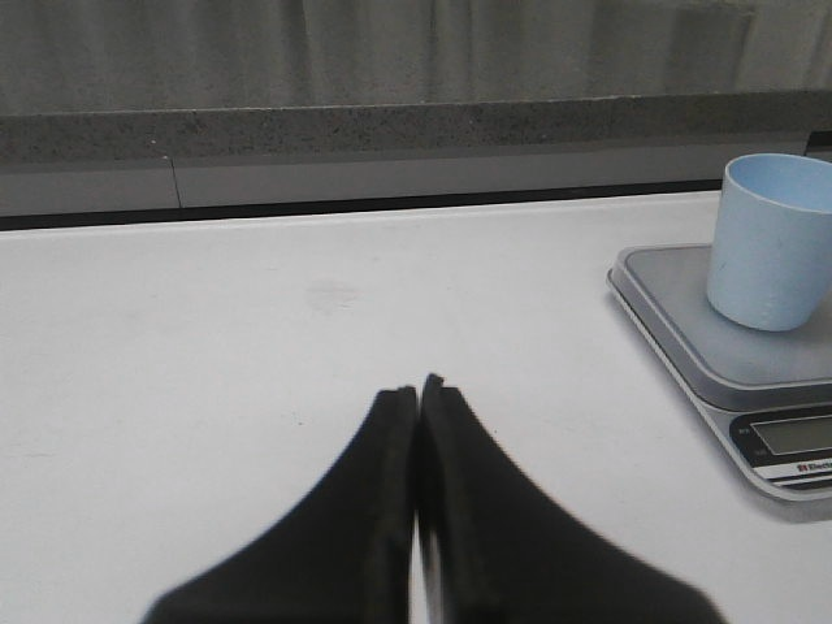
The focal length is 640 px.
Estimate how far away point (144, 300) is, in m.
0.45
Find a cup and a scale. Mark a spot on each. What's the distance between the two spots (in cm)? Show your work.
Cup: pixel (770, 273), depth ≈ 34.4 cm
Scale: pixel (758, 384), depth ≈ 33.4 cm
Gap in the image plane ≈ 5.9 cm
Depth gap = 34.4 − 33.4 = 1.0 cm
Total distance = √(gap in the image plane² + depth gap²) = √(5.9² + 1.0²) = 6.0 cm
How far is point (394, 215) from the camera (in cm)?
56.6
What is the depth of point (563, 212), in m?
0.57
